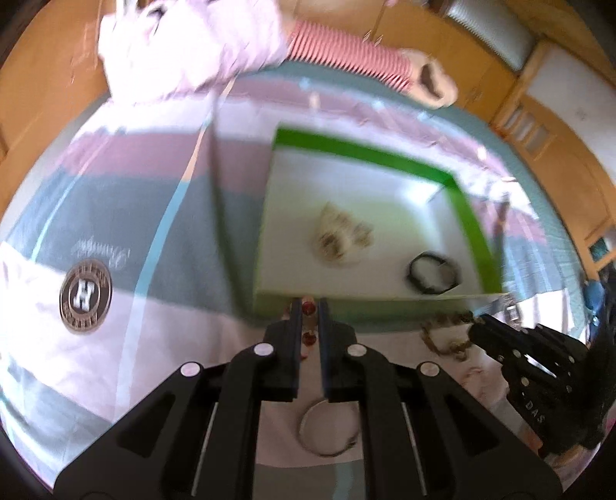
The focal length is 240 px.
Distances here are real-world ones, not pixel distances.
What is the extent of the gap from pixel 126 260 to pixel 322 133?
26.6 cm

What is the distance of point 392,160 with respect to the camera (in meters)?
0.298

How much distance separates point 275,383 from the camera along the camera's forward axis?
6.5 cm

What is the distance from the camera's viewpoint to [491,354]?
0.417 feet

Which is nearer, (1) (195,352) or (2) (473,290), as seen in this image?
(1) (195,352)

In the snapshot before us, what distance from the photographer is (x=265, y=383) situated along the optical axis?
0.065 m

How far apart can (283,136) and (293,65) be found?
0.601 m

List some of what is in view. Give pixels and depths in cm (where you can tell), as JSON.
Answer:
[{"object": "black band", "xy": [432, 273]}, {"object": "pink pillow", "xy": [184, 46]}, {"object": "green box", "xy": [473, 227], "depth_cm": 26.9}, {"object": "pale bead bracelet", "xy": [341, 237]}, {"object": "red bead bracelet", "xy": [308, 309]}, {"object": "silver ring bangle", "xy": [327, 428]}]

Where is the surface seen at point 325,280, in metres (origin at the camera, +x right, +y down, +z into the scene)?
(0.018, 0.037, 0.242)

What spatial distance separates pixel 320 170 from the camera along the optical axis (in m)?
0.313

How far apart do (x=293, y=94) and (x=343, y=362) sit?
564 mm

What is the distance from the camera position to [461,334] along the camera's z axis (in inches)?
9.54

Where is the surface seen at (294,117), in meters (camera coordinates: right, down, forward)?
(-0.026, -0.249, 0.413)

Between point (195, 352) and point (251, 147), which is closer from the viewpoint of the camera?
point (195, 352)

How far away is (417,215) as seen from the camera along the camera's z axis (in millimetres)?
338

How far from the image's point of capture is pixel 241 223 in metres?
0.256

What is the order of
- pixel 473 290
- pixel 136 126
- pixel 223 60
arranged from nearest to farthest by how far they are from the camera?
pixel 473 290 → pixel 136 126 → pixel 223 60

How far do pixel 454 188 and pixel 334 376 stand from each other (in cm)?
34.8
